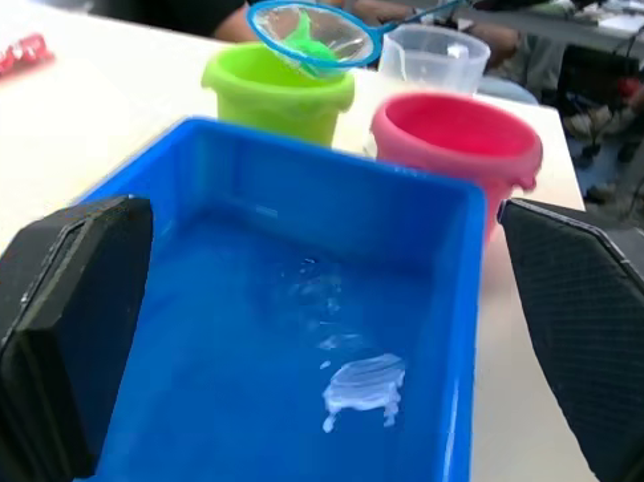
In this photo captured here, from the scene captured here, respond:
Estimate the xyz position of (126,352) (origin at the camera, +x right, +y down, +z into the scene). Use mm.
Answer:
(-31, 18, 81)

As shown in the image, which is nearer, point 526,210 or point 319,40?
point 526,210

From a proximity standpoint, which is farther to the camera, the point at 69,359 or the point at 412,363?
the point at 412,363

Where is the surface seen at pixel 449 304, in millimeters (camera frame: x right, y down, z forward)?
(56, 28, 233)

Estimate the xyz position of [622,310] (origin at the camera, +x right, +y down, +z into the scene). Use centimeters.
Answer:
(3.8, 0.9, 6.7)

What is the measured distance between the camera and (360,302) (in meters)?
0.312

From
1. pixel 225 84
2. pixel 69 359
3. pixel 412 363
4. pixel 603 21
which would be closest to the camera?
pixel 69 359

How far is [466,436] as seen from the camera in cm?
17.5

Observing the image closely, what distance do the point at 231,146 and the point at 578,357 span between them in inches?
11.05

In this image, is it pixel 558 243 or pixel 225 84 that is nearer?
pixel 558 243

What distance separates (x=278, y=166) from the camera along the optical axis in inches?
12.92

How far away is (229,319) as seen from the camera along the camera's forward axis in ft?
0.954

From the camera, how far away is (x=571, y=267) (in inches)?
3.06

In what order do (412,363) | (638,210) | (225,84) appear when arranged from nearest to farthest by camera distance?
(412,363), (225,84), (638,210)

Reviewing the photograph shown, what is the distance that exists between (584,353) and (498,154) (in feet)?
1.099

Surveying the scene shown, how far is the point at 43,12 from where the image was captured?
2.465 ft

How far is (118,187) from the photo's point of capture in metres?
0.265

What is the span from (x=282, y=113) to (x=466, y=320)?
0.202 meters

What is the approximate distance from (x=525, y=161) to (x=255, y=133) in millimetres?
169

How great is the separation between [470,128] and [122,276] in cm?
36.5

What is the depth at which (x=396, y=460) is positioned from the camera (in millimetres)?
225

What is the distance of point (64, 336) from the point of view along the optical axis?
0.193ft

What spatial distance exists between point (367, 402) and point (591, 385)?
18.4cm
